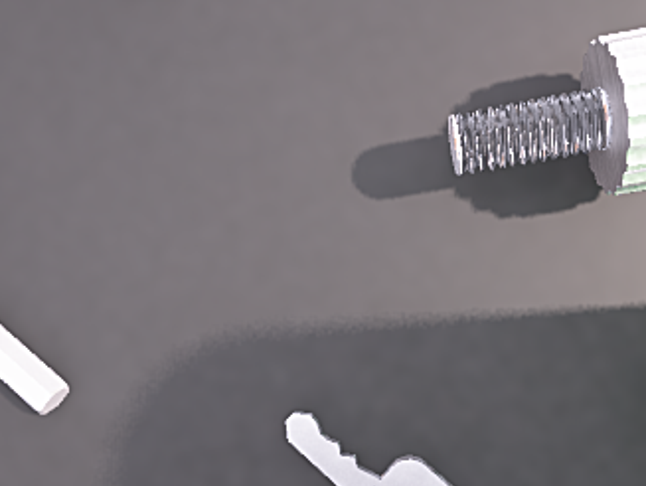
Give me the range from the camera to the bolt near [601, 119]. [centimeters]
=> roughly 12 cm
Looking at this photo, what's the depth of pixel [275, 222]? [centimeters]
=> roughly 14 cm
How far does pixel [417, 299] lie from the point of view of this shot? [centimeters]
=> roughly 14 cm
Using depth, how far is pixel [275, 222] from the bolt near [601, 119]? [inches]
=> roughly 3 in
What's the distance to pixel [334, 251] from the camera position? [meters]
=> roughly 0.14 m
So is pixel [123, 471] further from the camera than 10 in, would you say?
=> no
